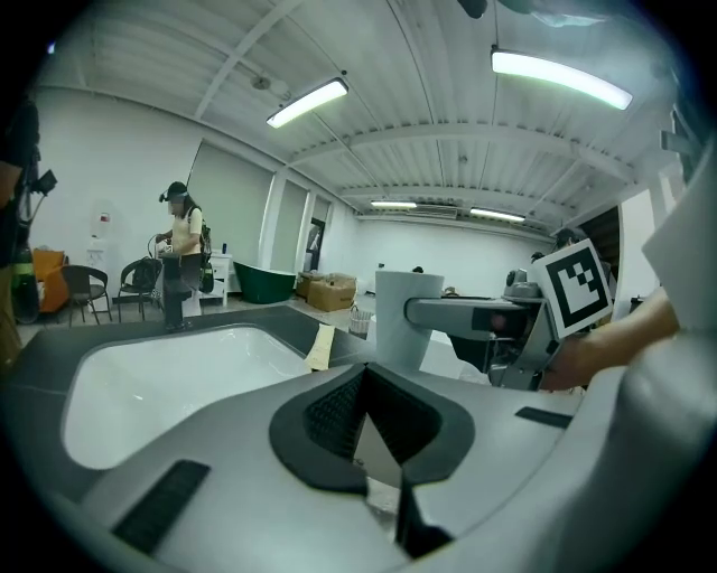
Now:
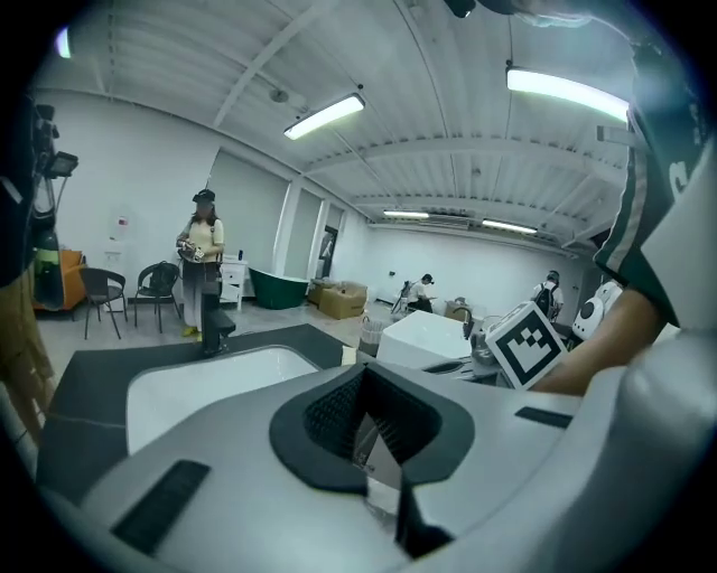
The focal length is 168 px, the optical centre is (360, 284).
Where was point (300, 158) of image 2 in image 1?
[285, 148]
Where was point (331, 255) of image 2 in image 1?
[318, 248]
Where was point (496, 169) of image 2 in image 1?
[483, 156]
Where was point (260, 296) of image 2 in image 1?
[246, 290]
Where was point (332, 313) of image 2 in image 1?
[321, 306]
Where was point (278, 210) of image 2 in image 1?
[263, 203]
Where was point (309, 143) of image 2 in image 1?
[293, 132]
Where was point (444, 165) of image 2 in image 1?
[430, 152]
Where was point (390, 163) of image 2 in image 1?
[376, 152]
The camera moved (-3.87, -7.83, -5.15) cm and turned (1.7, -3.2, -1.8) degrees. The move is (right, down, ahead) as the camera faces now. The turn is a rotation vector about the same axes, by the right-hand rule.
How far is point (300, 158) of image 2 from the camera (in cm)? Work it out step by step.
Match in image 1: (285, 148)
Lens distortion: too large to triangulate
Depth ≈ 278.1 cm
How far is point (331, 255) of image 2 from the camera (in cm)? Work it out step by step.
Match in image 1: (318, 248)
Lens distortion: small
Without the rotation = (318, 248) rotated by (-1.7, 3.2, 1.8) degrees = (329, 252)
Shift in y = 252 − 255 = -3 px, too small to triangulate
Depth ≈ 489.9 cm
